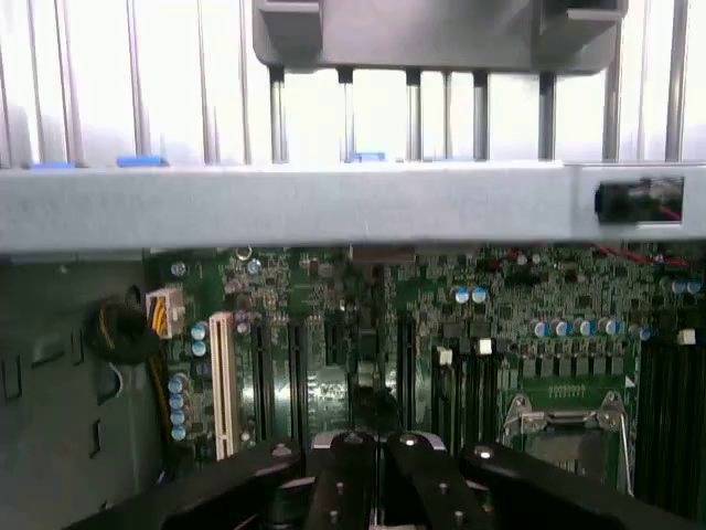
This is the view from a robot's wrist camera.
Where in the image can you see the motherboard?
=> (364, 332)
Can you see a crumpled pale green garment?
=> nope
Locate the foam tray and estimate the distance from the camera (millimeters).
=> not visible
